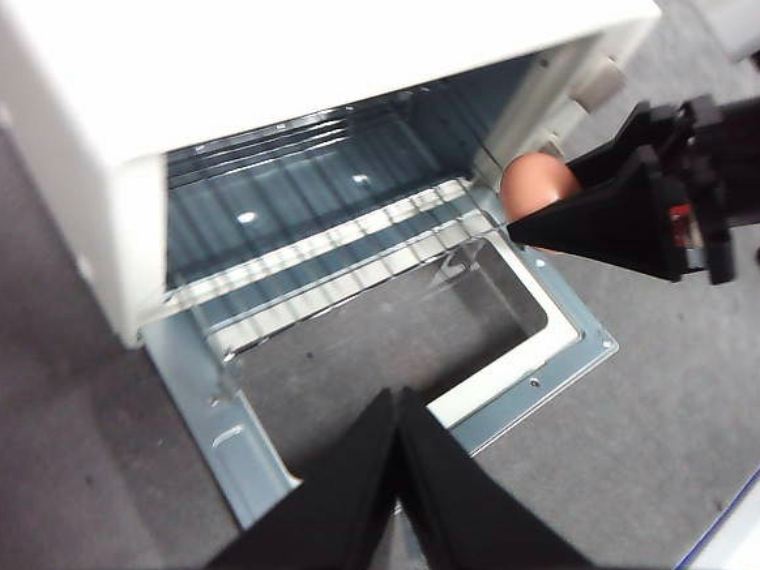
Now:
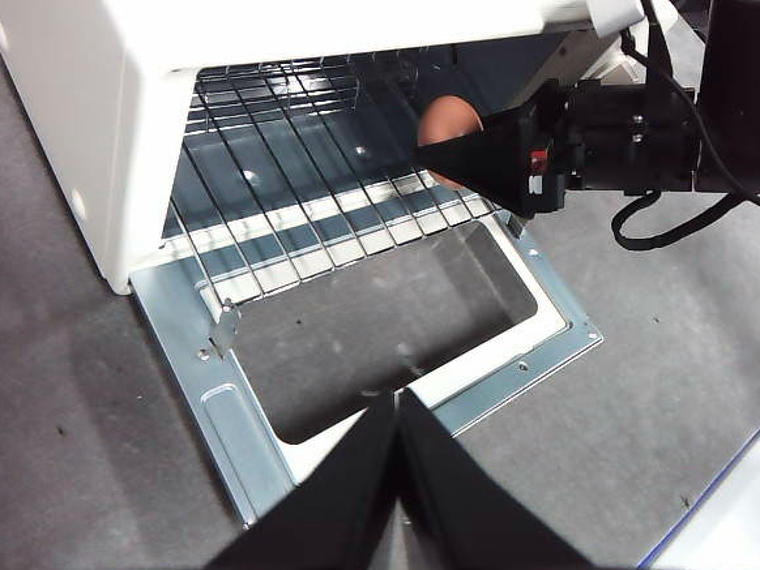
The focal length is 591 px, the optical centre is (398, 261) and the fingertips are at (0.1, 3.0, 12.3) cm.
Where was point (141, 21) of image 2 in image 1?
[103, 116]
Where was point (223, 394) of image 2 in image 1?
[234, 438]
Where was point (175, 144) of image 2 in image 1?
[158, 214]
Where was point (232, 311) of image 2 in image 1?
[234, 359]
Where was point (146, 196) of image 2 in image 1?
[140, 260]
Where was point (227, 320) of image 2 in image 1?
[231, 367]
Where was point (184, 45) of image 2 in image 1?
[145, 130]
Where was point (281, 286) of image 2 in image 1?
[285, 326]
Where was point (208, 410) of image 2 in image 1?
[220, 454]
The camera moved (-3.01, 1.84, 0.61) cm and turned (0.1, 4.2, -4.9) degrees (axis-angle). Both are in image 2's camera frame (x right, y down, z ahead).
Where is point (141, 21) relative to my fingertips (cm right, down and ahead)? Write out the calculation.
Same point in image 1: (103, 116)
Lens distortion: small
With the camera's turn undone = (103, 116) rotated by (-0.1, -4.2, 4.9) degrees = (61, 84)
Parallax in x = 61 - 141 = -80 px
Pixels from centre = 61 - 398 = -337 px
Depth = (focal length × move right - pixels from centre × move ahead) / parallax = (591 × (-3.01) - (-337) × 0.61) / (-80) = (-1778.91 - (-205.57)) / (-80) = -1573.34 / (-80) = 19.7 cm
Right of the camera = (x - centre x) × depth / focal length = (141 - 398) × 19.7 / 591 = -8.6 cm
Down from the camera = (y - centre y) × depth / focal length = (21 - 261) × 19.7 / 591 = -8.0 cm
From the fingertips = (right, down, depth) - fingertips = (-8.6, -8.0, 19.7) - (0.1, 3.0, 12.3) = (-8.7, -11.0, 7.4) cm
Is that point where the fingertips would close? no
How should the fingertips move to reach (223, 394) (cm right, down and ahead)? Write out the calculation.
Same point in image 1: (234, 438)
Lens distortion: small
With the camera's turn undone = (234, 438) rotated by (-0.1, -4.2, 4.9) degrees = (171, 427)
Parallax in x = 171 - 223 = -52 px
Pixels from centre = 171 - 398 = -227 px
Depth = (focal length × move right - pixels from centre × move ahead) / parallax = (591 × (-3.01) - (-227) × 0.61) / (-52) = (-1778.91 - (-138.47)) / (-52) = -1640.44 / (-52) = 31.5 cm
Right of the camera = (x - centre x) × depth / focal length = (223 - 398) × 31.5 / 591 = -9.3 cm
Down from the camera = (y - centre y) × depth / focal length = (394 - 261) × 31.5 / 591 = 7.1 cm
From the fingertips = (right, down, depth) - fingertips = (-9.3, 7.1, 31.5) - (0.1, 3.0, 12.3) = (-9.4, 4.1, 19.2) cm
Is that point where the fingertips would close? no
